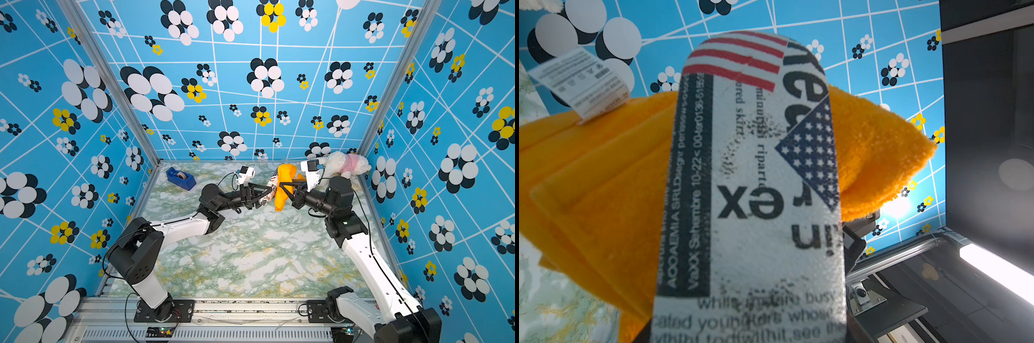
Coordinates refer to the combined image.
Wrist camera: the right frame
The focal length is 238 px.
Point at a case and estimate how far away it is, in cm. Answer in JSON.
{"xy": [750, 204], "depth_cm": 7.5}
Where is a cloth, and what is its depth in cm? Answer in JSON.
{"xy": [589, 183], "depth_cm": 10.2}
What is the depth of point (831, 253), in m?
0.075
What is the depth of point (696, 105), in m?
0.085
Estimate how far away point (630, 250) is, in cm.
9.9
